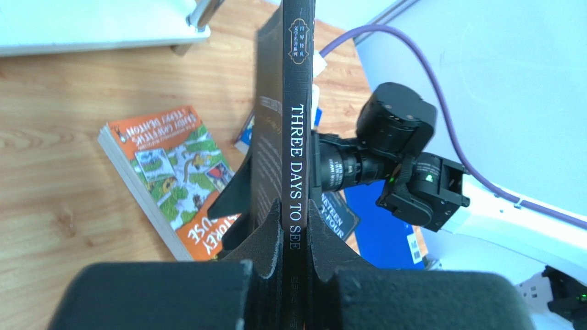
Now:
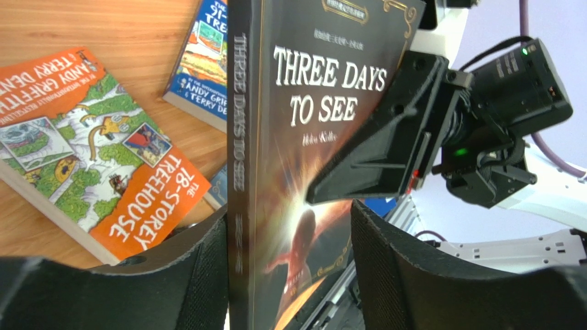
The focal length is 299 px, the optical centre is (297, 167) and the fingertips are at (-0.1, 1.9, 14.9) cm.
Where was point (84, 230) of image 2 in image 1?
[173, 229]
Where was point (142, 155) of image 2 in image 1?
[216, 184]
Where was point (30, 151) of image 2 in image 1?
[151, 169]
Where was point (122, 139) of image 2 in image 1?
[204, 170]
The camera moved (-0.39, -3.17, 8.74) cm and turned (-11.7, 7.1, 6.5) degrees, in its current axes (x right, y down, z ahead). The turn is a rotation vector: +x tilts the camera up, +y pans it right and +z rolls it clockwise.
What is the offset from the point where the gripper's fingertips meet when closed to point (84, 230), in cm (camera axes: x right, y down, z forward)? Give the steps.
Same point in image 1: (173, 229)
Lens distortion: small
Without the rotation = (173, 229) rotated by (11.7, -7.1, -6.5) degrees = (136, 185)
Parallax in x = 136 - 84 = 52 px
Pixels from centre = 136 - 297 = -161 px
Depth = (focal length * move right - pixels from centre * move ahead) / parallax = (299 * (-0.39) - (-161) * 8.74) / 52 = (-116.61 - (-1407.14)) / 52 = 1290.53 / 52 = 24.8 cm
Right of the camera: about -17.9 cm
Down from the camera: about 5.3 cm
From the fingertips = (right, down, depth) - fingertips = (-17.9, 5.3, 24.8) - (-0.1, 1.9, 14.9) = (-17.8, 3.4, 9.9) cm
Between the fingers? no
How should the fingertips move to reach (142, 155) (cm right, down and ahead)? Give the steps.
Same point in image 1: (216, 184)
Lens distortion: small
Without the rotation = (216, 184) rotated by (11.7, -7.1, -6.5) degrees = (173, 134)
Parallax in x = 173 - 142 = 31 px
Pixels from centre = 173 - 297 = -124 px
Depth = (focal length * move right - pixels from centre * move ahead) / parallax = (299 * (-0.39) - (-124) * 8.74) / 31 = (-116.61 - (-1083.76)) / 31 = 967.15 / 31 = 31.2 cm
Right of the camera: about -16.4 cm
Down from the camera: about -1.3 cm
From the fingertips = (right, down, depth) - fingertips = (-16.4, -1.3, 31.2) - (-0.1, 1.9, 14.9) = (-16.3, -3.2, 16.3) cm
Between the fingers? no
